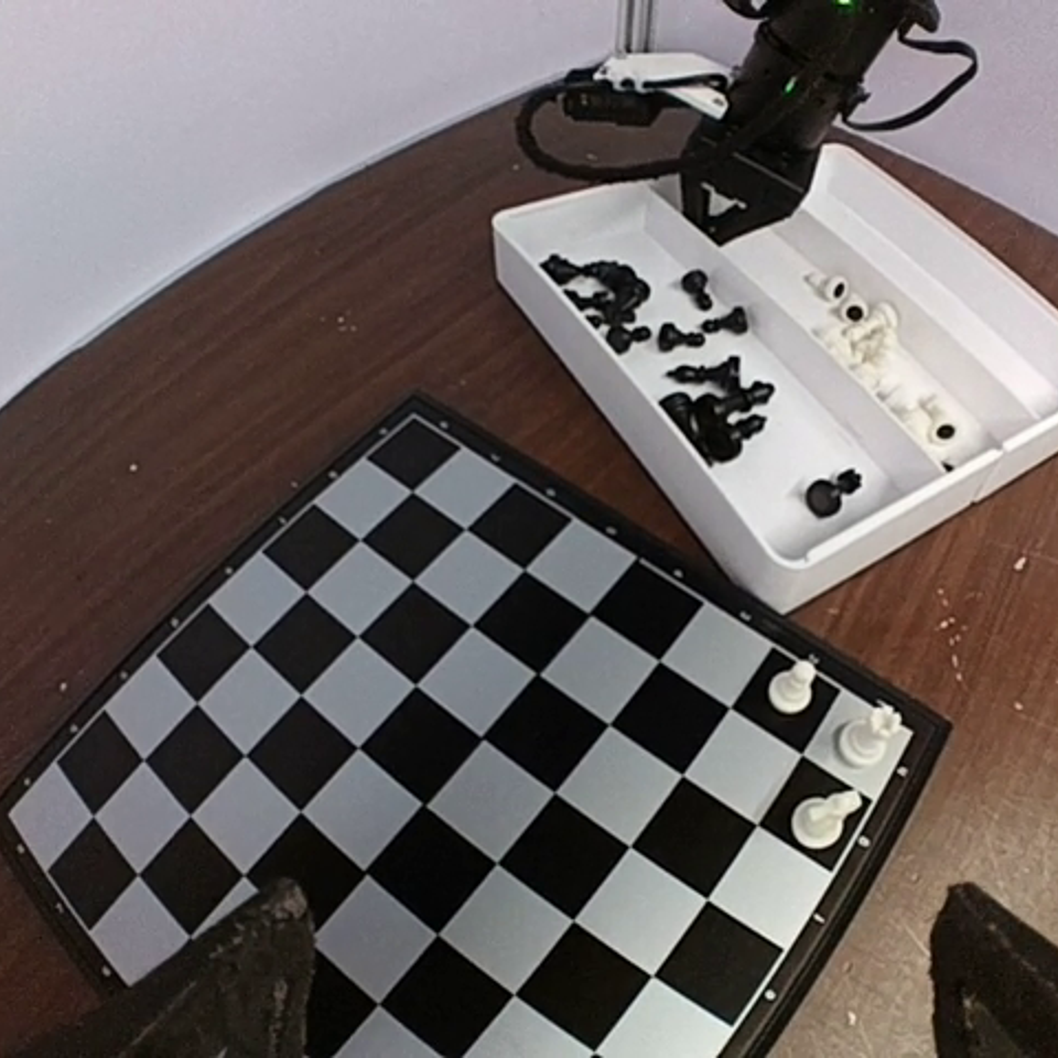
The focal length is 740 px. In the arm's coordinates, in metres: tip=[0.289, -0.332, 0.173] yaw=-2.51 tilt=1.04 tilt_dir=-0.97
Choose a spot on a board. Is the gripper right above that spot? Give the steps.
Board: pixel (452, 704)
Going straight down, the gripper lands at: (605, 973)
Gap right in the picture ~ -0.056 m
Gap up in the picture ~ 0.093 m
Picture right, in the arm's axes = (cos(yaw), sin(yaw)) = (cos(-2.51), sin(-2.51)) = (-0.807, -0.590)
Picture up, in the arm's axes = (-sin(yaw), cos(yaw)) = (0.590, -0.807)
Move = gap right * picture right + gap up * picture up = -0.056 * (-0.807, -0.590) + 0.093 * (0.590, -0.807) = (0.100, -0.042) m
Target = tip + move = (0.289, -0.332) + (0.100, -0.042) = (0.389, -0.374) m
Length of the move = sqrt(0.100**2 + (-0.042)**2) = 0.108 m
Lined up (within 0.02 m)? 0.108 >= 0.02, so no
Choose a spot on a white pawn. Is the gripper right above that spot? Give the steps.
White pawn: pixel (821, 821)
Going straight down, the gripper lands at: (605, 973)
Gap right in the picture ~ 0.069 m
Gap up in the picture ~ 0.046 m
Picture right, in the arm's axes = (cos(yaw), sin(yaw)) = (cos(-2.51), sin(-2.51)) = (-0.807, -0.590)
Picture up, in the arm's axes = (-sin(yaw), cos(yaw)) = (0.590, -0.807)
Move = gap right * picture right + gap up * picture up = 0.069 * (-0.807, -0.590) + 0.046 * (0.590, -0.807) = (-0.029, -0.078) m
Target = tip + move = (0.289, -0.332) + (-0.029, -0.078) = (0.260, -0.410) m
Length of the move = sqrt((-0.029)**2 + (-0.078)**2) = 0.083 m
Lined up (within 0.02 m)? 0.083 >= 0.02, so no
